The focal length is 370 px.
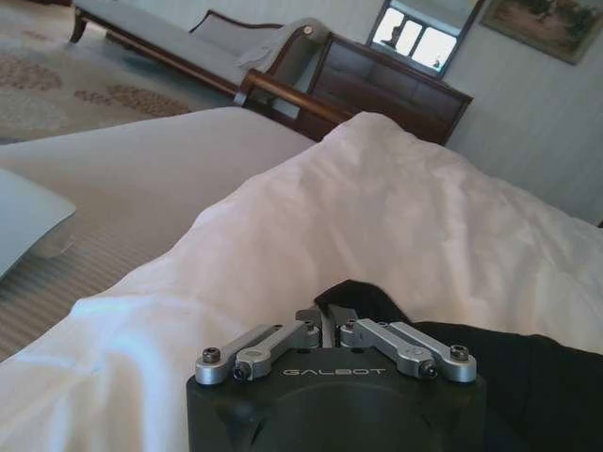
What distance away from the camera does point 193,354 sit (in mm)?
166

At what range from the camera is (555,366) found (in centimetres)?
29.4

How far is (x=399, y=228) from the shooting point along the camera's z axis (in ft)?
1.655

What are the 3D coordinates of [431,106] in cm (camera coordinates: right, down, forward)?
(94.7, -92.1, 273.9)

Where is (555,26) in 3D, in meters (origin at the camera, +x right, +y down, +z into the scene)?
(1.888, -1.537, 2.776)

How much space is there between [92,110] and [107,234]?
1.853 m

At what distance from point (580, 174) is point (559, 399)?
3.586 metres

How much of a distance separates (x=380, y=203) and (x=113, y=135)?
0.596 meters

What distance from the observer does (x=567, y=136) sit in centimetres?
301.8

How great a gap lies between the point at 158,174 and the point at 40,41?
108.44 inches

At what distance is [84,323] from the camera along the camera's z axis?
0.193 m

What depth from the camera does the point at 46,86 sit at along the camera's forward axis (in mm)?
2032

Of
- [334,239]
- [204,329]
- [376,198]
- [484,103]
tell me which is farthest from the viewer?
[484,103]

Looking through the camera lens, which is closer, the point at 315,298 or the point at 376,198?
the point at 315,298

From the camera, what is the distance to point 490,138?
124.46 inches

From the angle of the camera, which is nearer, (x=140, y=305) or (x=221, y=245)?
(x=140, y=305)

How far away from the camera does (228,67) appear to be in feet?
9.001

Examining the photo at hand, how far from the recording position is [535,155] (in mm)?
3126

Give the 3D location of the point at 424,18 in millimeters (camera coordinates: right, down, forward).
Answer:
(959, -1694, 2935)

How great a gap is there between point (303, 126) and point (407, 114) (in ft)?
2.627

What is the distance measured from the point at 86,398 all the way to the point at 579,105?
12.270 ft

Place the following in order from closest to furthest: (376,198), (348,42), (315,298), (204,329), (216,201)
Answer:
(204,329) → (315,298) → (376,198) → (216,201) → (348,42)

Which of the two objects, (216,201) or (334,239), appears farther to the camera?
(216,201)
